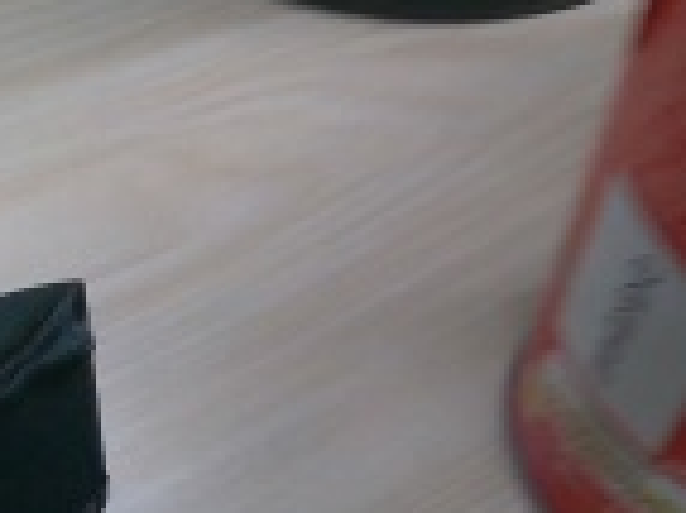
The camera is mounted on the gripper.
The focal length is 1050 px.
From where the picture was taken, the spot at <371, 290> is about 0.203m away.
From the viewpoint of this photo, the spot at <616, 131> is 0.130m away.
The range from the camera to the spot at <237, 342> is 0.195m.
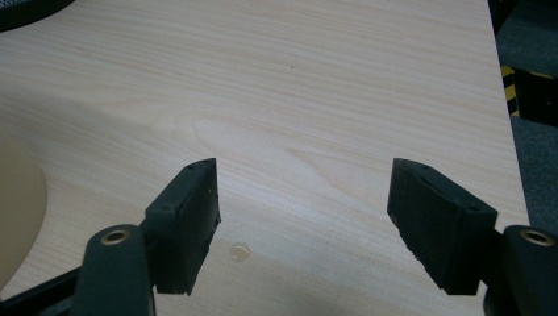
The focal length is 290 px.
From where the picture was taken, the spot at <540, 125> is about 1.179m away.
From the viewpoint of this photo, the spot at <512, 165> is 0.188m away.
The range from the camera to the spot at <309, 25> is 0.281m.
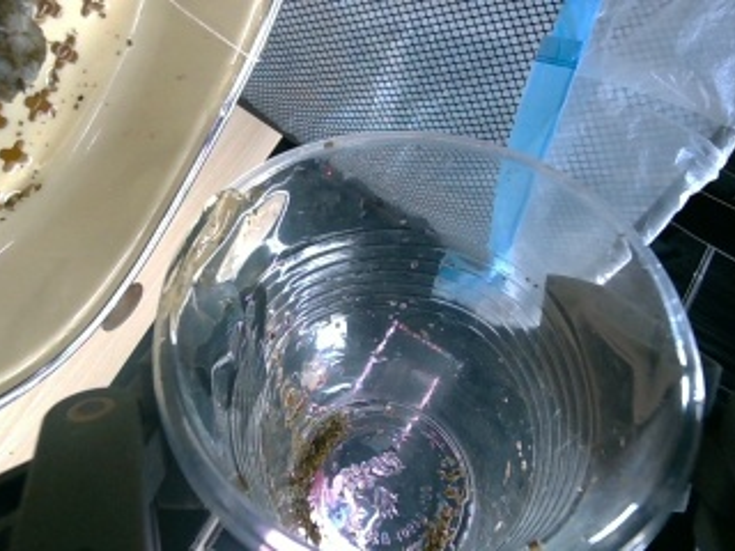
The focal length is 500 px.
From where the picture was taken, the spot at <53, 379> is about 0.367m away.
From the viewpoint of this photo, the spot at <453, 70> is 0.234m away.
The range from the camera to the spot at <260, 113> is 0.309m.
